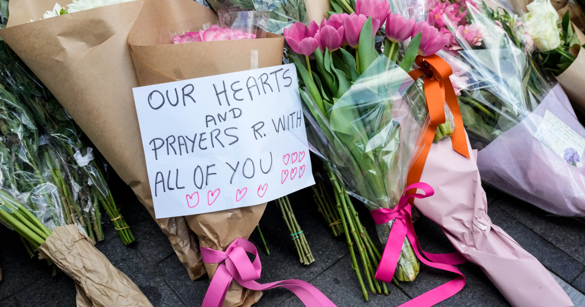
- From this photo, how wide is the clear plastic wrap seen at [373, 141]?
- approximately 18.5 centimetres
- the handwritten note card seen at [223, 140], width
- approximately 27.8 centimetres
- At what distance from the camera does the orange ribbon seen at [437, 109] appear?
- approximately 102.4 centimetres
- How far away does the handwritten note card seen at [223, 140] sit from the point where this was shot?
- approximately 94.4 centimetres
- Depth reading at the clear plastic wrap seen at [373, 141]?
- approximately 96.8 centimetres
